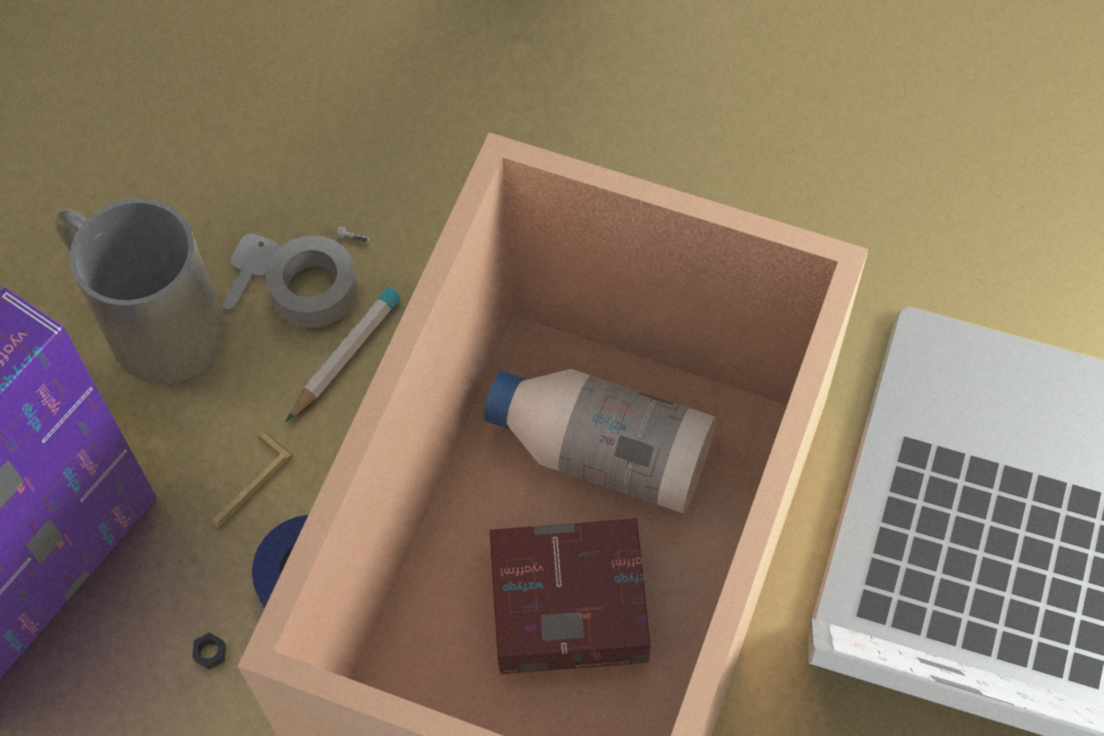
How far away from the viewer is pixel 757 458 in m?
1.008

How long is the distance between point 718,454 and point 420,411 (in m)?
0.193

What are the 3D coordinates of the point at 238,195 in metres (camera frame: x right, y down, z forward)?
(-0.192, -0.106, 1.096)

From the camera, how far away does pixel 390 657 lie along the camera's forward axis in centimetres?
95.9

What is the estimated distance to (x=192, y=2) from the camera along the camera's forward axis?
1.164m

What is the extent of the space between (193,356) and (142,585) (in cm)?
13.4

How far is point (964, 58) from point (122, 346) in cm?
55.2

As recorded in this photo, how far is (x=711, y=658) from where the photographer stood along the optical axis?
0.783 metres

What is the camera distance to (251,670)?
0.784m

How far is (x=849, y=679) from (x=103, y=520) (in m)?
0.409

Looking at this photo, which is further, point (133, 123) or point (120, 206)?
point (133, 123)

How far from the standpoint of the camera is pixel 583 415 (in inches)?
37.82

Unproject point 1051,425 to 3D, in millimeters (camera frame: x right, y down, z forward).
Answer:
(281, 32, 1005)

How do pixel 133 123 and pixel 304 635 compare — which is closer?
pixel 304 635

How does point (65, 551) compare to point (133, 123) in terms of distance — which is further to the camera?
point (133, 123)

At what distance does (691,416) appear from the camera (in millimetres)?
964

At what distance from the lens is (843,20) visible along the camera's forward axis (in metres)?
1.150
